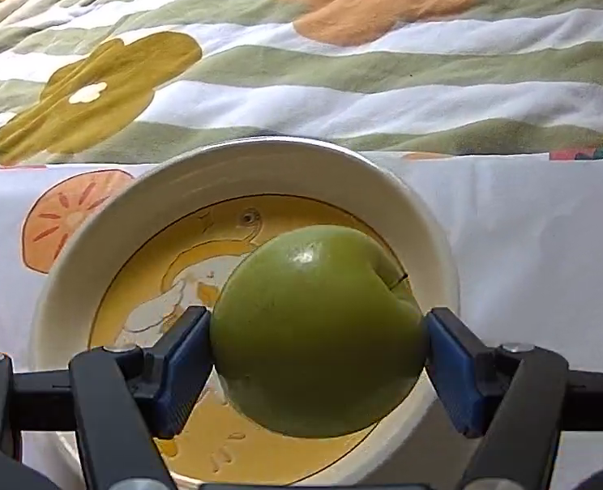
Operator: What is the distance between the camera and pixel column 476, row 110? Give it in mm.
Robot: 585 mm
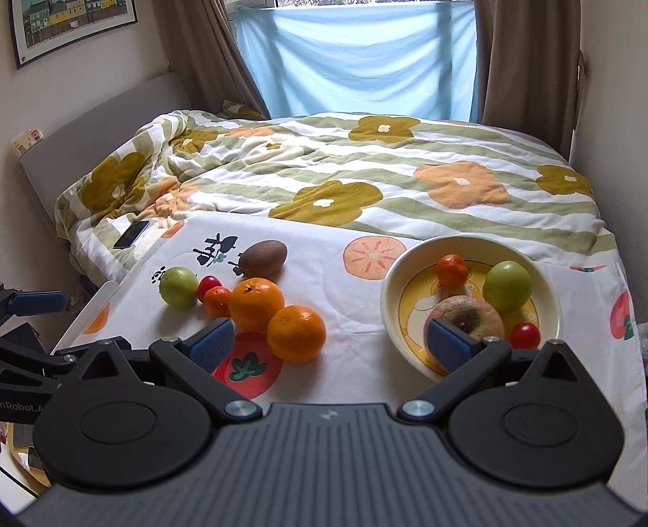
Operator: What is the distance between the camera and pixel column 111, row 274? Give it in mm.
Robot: 723 mm
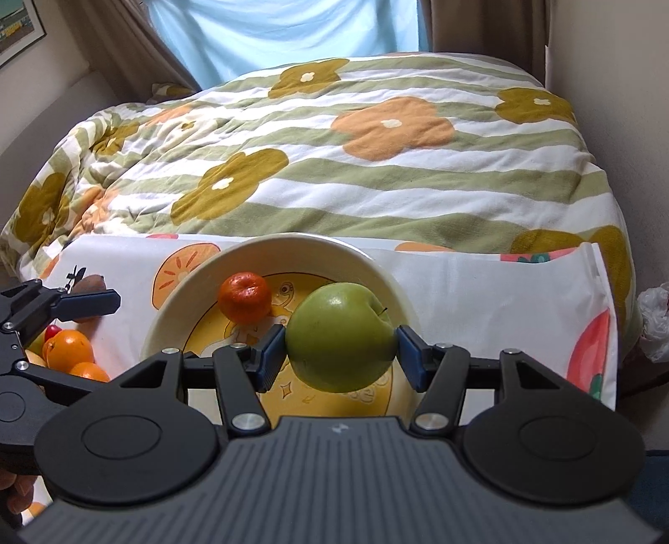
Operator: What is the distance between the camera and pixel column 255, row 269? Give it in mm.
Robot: 239 mm
